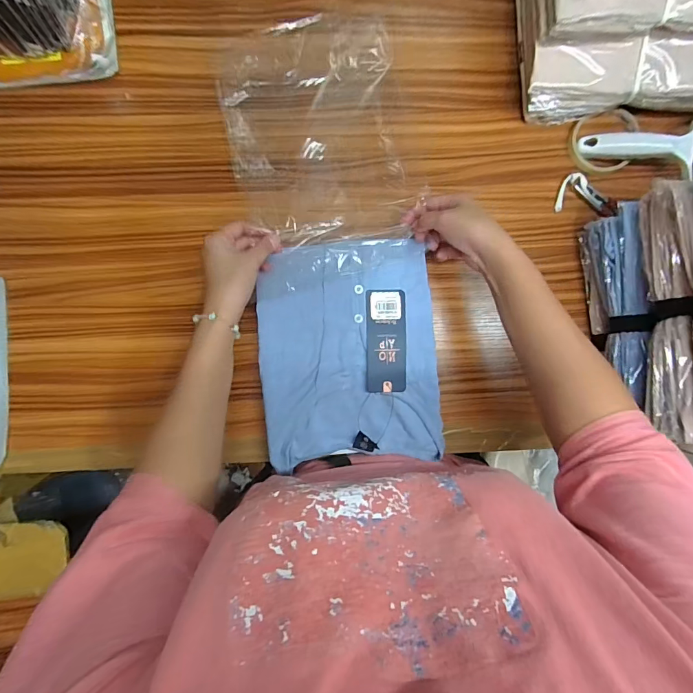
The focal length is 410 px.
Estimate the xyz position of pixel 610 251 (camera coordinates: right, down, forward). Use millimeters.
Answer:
(303, -108, 466)

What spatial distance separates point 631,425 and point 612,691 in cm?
21.7

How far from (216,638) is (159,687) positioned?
0.027 m

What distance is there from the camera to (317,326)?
48.0 centimetres

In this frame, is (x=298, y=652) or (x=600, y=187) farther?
(x=600, y=187)

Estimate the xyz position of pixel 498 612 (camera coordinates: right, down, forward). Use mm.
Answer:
(77, 134, 201)

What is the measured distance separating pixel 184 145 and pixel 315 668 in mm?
571

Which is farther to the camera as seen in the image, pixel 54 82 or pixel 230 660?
pixel 54 82

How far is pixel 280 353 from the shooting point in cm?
48.3

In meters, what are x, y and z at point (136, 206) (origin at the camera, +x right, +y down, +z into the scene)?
(-0.273, -0.182, 0.534)

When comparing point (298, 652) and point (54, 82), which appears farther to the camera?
point (54, 82)

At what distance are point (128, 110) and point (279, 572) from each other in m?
0.569

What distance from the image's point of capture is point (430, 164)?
524 millimetres

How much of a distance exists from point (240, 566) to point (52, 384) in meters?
0.430

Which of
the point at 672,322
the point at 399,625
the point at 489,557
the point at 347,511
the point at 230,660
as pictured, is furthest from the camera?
the point at 672,322

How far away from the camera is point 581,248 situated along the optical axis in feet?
1.688

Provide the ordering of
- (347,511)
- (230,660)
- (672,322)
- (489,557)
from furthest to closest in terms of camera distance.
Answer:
(672,322) → (347,511) → (489,557) → (230,660)

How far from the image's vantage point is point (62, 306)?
1.666ft

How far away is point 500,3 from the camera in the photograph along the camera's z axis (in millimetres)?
524

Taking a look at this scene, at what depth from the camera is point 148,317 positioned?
1.753 feet

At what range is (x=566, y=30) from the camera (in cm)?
42.7

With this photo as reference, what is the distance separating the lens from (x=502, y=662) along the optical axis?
178 mm

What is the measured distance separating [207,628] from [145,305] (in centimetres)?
43.5
